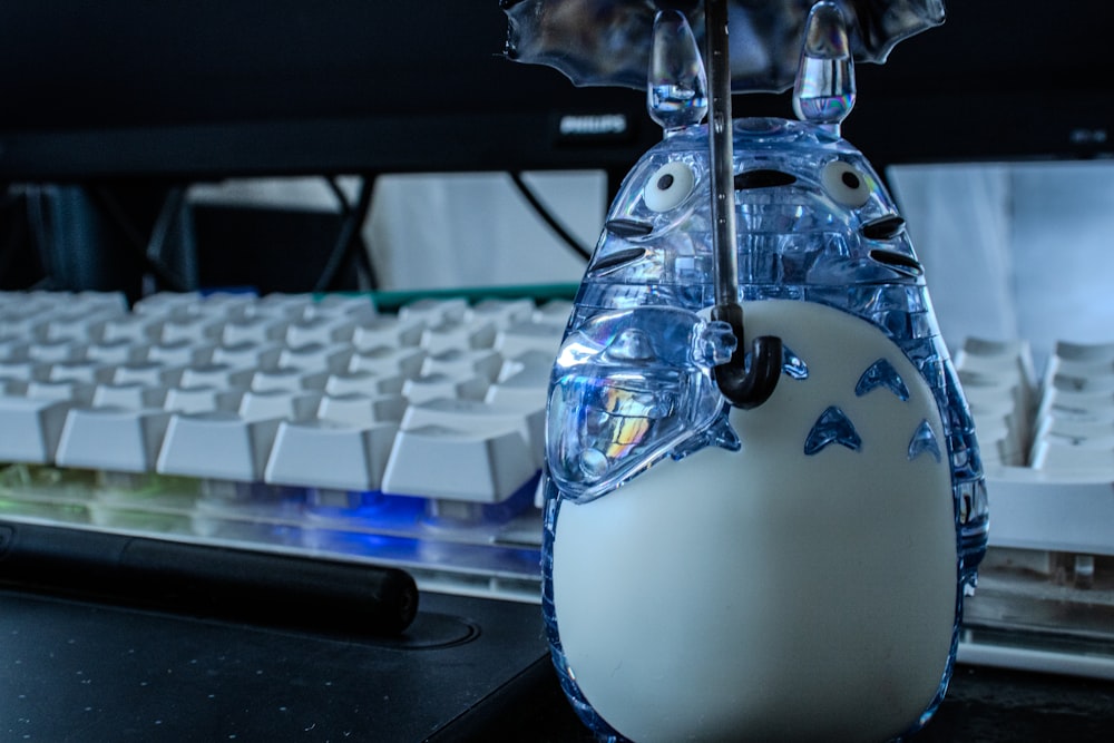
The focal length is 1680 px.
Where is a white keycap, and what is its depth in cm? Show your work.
Position in the image: (458, 465)
Edges: (387, 463), (534, 466)
Size in pixels = √((534 − 387)² + (466 − 463)²) = 147 px
True size ≈ 2.0 cm
Depth = focal length × true size ÷ size in pixels = 1680 × 2.0 ÷ 147 = 22.9 cm
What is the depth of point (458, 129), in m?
0.33
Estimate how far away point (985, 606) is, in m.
0.21
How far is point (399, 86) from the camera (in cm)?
33.9
